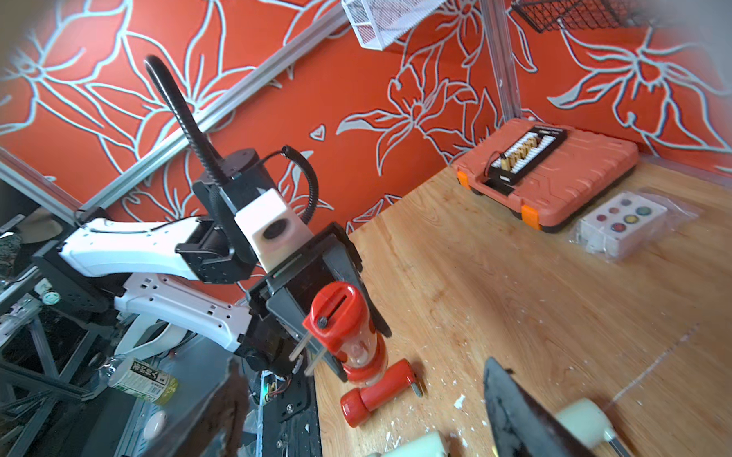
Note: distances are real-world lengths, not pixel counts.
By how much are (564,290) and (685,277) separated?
0.130 metres

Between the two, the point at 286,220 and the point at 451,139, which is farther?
the point at 451,139

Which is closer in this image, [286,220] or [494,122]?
[286,220]

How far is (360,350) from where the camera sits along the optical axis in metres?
0.176

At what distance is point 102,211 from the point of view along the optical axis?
62.1cm

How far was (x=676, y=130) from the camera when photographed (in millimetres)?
461

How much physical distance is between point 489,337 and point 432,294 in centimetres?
12.4

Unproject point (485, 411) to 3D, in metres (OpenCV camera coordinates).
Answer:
(0.159, 0.229, 0.371)

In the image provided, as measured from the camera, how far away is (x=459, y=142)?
804 millimetres

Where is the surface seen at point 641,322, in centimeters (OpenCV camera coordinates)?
(35.0, 11.1, 35.3)

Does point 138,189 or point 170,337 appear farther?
point 170,337

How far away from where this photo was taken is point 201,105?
59.4cm

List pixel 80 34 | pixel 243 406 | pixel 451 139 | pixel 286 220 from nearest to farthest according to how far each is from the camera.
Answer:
pixel 243 406 → pixel 286 220 → pixel 80 34 → pixel 451 139

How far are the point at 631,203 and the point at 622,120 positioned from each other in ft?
0.721

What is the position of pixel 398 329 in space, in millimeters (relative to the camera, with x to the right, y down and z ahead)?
(60, 176, 516)

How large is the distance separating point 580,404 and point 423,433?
0.198 meters

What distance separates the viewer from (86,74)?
51.9cm

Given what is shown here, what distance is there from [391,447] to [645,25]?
27.92 inches

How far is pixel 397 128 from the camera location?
73.7cm

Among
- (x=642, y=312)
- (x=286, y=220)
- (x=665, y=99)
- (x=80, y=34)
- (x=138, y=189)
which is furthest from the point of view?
(x=138, y=189)

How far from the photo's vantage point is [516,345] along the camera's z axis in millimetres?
403

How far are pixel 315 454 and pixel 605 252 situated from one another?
0.540 meters

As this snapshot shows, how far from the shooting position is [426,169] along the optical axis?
815 millimetres
